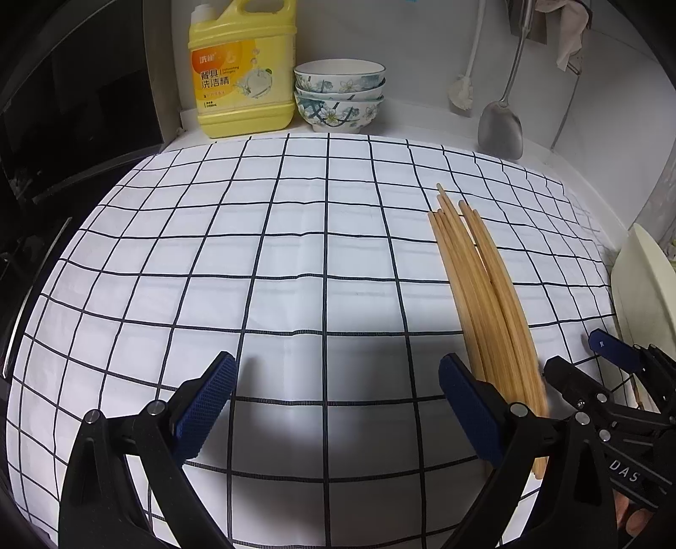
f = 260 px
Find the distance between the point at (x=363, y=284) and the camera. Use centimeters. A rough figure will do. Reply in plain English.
It's about 16 centimeters away.
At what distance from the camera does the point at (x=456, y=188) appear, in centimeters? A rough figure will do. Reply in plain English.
About 25 centimeters from the camera.
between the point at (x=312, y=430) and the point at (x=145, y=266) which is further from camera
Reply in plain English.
The point at (x=145, y=266).
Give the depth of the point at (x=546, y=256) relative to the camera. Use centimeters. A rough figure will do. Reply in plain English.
Roughly 20 centimeters from the viewpoint.
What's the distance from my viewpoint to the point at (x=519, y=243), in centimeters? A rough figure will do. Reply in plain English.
It's roughly 20 centimeters from the lens.
